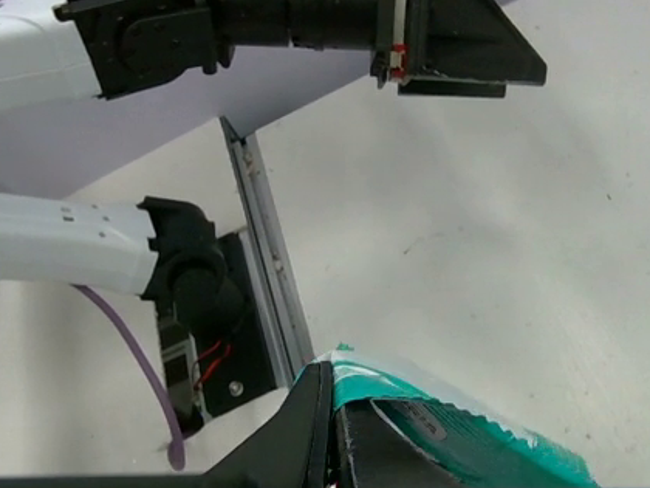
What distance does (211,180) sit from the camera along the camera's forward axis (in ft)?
2.426

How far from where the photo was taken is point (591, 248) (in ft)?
1.706

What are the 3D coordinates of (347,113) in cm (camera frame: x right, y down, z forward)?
(2.7, -15.2, 72.7)

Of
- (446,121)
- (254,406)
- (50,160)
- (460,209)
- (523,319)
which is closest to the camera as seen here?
(523,319)

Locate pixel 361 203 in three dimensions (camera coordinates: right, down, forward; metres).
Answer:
(0.038, -0.042, 0.646)

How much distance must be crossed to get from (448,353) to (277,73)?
43.4cm

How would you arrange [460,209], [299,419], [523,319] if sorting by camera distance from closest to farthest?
[299,419] → [523,319] → [460,209]

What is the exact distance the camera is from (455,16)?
0.355 m

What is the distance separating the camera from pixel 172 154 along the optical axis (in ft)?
2.611

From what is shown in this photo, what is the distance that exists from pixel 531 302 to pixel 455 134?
21.6cm

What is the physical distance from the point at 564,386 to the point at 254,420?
26.6cm

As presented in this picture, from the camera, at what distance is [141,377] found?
2.052 ft

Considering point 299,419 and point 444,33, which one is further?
point 444,33

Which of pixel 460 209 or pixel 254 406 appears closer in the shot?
pixel 254 406

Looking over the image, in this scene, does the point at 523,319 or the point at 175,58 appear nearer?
the point at 175,58

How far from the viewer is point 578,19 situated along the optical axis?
66.9 centimetres

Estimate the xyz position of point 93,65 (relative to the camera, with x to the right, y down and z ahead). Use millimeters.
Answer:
(-135, -104, 365)

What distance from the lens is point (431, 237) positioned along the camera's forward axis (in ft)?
1.931

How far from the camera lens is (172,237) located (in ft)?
1.652

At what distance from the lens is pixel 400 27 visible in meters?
0.358

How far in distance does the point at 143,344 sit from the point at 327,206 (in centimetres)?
24.7

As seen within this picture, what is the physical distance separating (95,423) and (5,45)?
0.404 metres

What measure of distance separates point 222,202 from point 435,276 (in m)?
0.278
